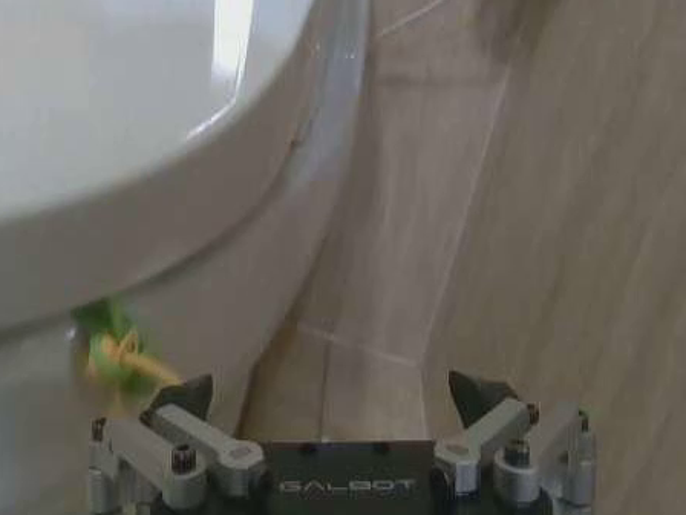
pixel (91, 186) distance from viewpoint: 201 millimetres.
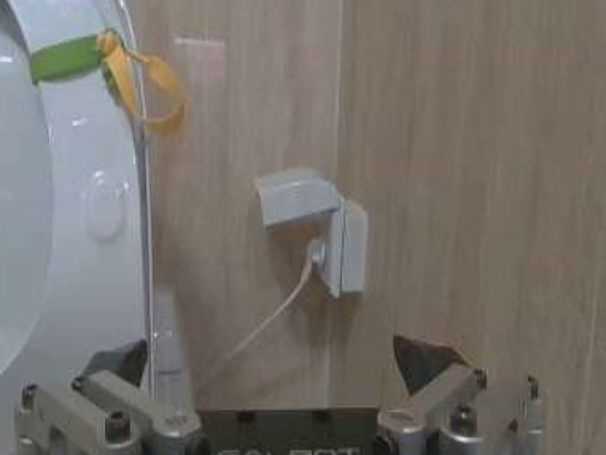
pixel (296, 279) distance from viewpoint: 843 millimetres.
